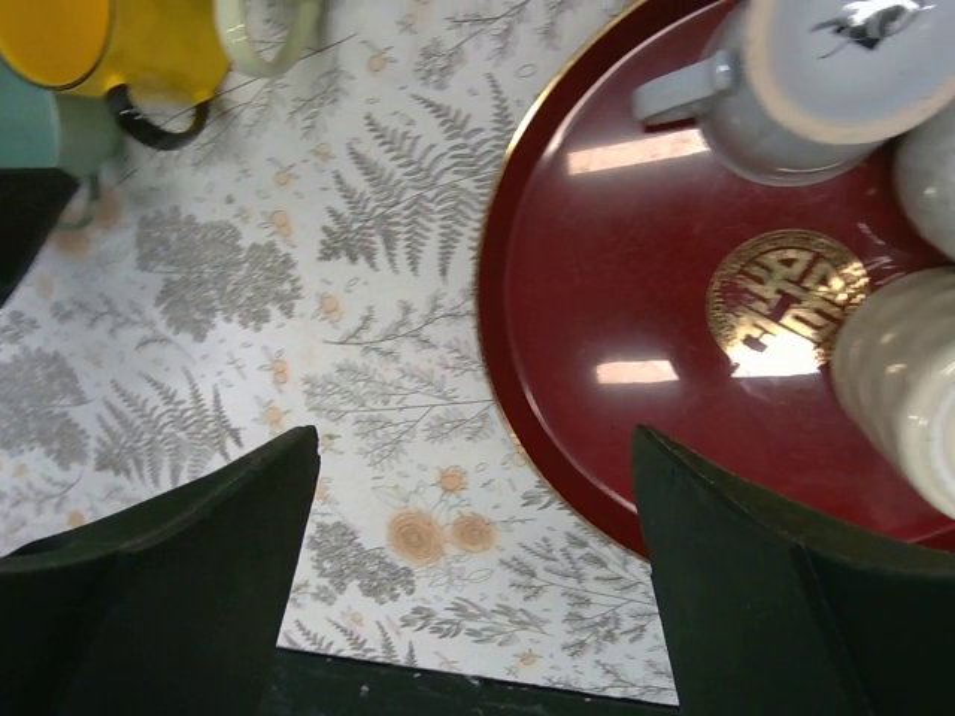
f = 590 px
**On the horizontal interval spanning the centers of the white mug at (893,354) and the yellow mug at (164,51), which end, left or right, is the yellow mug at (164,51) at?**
Left

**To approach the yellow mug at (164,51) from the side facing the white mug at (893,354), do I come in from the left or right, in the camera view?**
Right

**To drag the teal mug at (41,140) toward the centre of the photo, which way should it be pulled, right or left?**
Right

